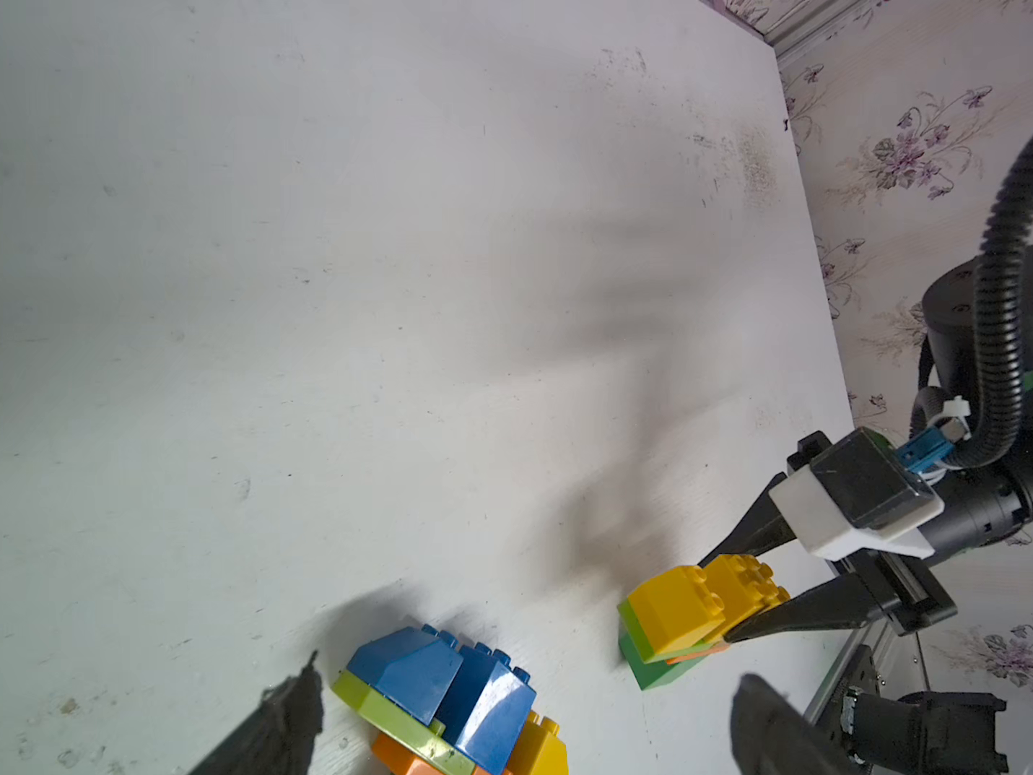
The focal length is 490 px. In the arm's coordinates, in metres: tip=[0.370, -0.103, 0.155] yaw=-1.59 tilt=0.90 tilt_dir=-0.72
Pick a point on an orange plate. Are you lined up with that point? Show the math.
Orange plate: pixel (694, 651)
Going straight down, the gripper lands at: (310, 605)
Gap right in the image ≈ 0.209 m
Gap up in the image ≈ -0.041 m
Image right, in the arm's axes = (cos(yaw), sin(yaw)) = (cos(-1.59), sin(-1.59)) = (-0.019, -1.000)
Image up, in the arm's axes = (-sin(yaw), cos(yaw)) = (1.000, -0.019)
Move = gap right · image right + gap up · image up = 0.209 · (-0.019, -1.000) + (-0.041) · (1.000, -0.019) = (-0.045, -0.208) m
Goal = tip + move = (0.370, -0.103) + (-0.045, -0.208) = (0.325, -0.311) m
Distance to move = √((-0.045)² + (-0.208)²) = 0.213 m
Lined up (within 0.02 m)? 0.213 ≥ 0.02, so no
